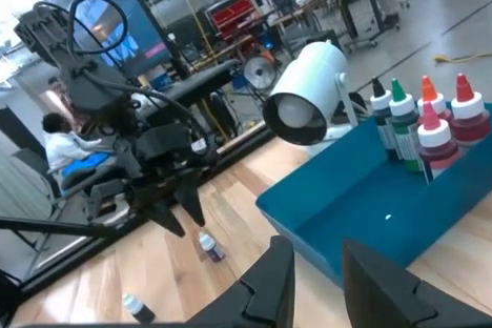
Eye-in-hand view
**To slide the red nozzle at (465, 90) toward the centre of the photo, which side of it should you push on, left or right?**
right

**Would turning the camera left reduce the error in centring the small bottle at (438, 150)?**
no

**Is the red nozzle farther from the left or right edge of the photo?**
left

